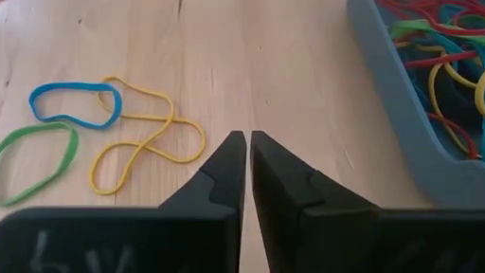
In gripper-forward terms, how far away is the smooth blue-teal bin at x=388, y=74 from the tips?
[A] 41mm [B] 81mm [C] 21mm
B
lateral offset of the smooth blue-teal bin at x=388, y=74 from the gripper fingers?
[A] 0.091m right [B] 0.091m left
A
